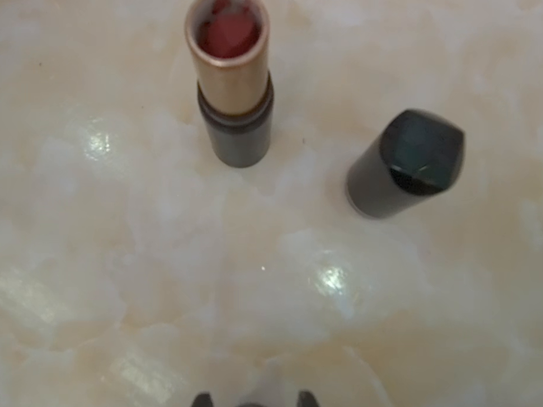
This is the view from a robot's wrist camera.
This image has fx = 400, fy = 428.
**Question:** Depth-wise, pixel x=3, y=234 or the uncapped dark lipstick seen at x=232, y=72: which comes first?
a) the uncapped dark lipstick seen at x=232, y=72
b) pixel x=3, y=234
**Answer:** a

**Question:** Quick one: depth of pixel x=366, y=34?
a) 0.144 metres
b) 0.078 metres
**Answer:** a

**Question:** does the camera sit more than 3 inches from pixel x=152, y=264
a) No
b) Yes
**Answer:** b

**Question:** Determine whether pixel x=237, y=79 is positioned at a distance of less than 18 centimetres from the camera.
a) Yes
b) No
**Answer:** a

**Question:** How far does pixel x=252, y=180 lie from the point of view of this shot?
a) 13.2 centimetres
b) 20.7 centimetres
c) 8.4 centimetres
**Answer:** a

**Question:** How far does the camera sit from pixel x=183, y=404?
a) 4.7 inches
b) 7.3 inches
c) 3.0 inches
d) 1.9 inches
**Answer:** a

